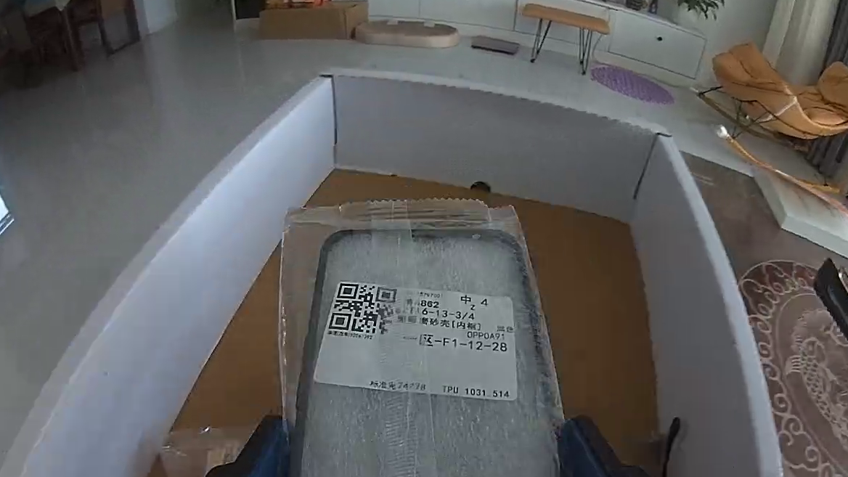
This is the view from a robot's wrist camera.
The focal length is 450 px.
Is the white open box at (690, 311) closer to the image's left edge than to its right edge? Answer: no
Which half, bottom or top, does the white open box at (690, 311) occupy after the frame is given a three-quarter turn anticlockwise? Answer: bottom
